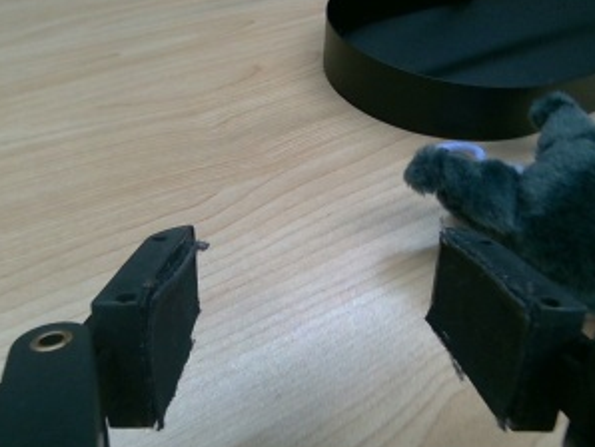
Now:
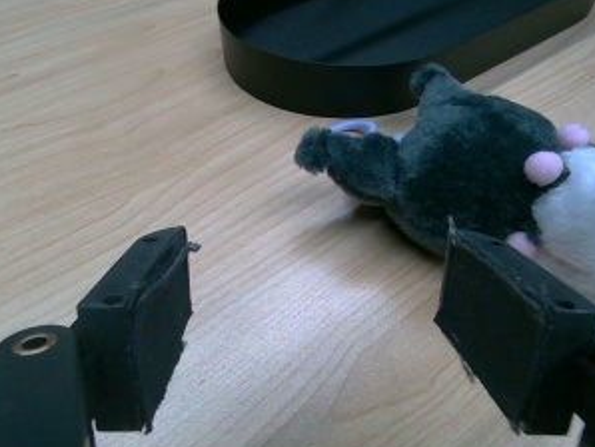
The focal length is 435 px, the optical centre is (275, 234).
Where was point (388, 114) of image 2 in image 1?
[497, 140]
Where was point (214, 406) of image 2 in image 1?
[290, 425]
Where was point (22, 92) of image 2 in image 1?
[122, 72]
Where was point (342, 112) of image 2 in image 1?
[445, 132]
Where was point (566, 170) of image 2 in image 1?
out of view
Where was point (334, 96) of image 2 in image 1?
[441, 114]
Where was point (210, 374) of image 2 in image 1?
[288, 389]
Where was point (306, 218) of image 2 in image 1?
[400, 239]
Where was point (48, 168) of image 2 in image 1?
[140, 150]
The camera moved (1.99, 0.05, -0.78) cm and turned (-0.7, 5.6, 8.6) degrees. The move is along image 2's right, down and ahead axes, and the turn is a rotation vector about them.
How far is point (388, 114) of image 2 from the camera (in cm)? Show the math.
Same point in image 1: (497, 140)
Lens distortion: small
Corrected for the turn = (497, 140) rotated by (0.7, -5.6, -8.6) degrees = (431, 111)
Disparity in x = 431 - 388 = 43 px
Pixels from centre = 431 - 275 = 156 px
Depth = (focal length * move right - pixels from centre * move ahead) / disparity = (435 * 1.99 - 156 * (-0.78)) / 43 = (865.65 - (-121.68)) / 43 = 987.33 / 43 = 23.0 cm
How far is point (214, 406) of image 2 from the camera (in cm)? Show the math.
Same point in image 1: (290, 425)
Lens distortion: small
Corrected for the turn = (290, 425) rotated by (0.7, -5.6, -8.6) degrees = (275, 417)
Disparity in x = 275 - 214 = 61 px
Pixels from centre = 275 - 275 = 0 px
Depth = (focal length * move right - pixels from centre * move ahead) / disparity = (435 * 1.99 - 0 * (-0.78)) / 61 = (865.65 - 0) / 61 = 865.65 / 61 = 14.2 cm
